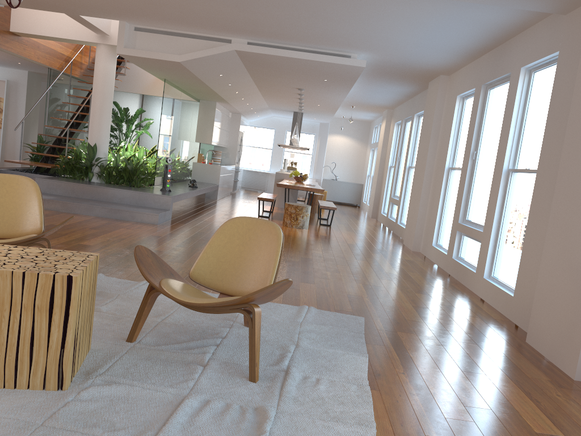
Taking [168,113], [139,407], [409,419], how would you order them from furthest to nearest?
[168,113] > [409,419] > [139,407]

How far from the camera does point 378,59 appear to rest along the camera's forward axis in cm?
708

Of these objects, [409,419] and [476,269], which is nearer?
[409,419]

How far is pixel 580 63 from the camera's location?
360 cm

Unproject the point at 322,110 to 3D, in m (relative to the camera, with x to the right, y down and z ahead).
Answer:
(0.83, -2.76, 12.98)

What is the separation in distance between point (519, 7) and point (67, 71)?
28.7ft

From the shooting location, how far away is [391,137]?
1197 cm

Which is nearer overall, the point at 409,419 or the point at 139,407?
the point at 139,407

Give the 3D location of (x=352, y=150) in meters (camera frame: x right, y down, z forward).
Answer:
(2.01, -2.17, 16.26)

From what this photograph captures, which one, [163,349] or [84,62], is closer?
[163,349]

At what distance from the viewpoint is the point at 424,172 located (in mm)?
7738

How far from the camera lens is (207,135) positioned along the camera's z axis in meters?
11.8

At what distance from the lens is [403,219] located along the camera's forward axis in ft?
32.1

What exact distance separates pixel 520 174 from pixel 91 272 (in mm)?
4029

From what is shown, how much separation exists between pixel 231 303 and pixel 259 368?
376mm

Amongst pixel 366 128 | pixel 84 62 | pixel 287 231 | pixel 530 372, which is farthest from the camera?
pixel 366 128

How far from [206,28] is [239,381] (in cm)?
537

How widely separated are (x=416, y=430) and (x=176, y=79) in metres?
7.77

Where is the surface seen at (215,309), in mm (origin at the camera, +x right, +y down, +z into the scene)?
(-390, 479, 2628)

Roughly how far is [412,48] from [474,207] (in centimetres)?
211

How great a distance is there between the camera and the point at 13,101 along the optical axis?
37.2 feet

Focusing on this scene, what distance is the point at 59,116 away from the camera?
10.2 m

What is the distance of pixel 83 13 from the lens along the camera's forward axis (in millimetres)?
6725
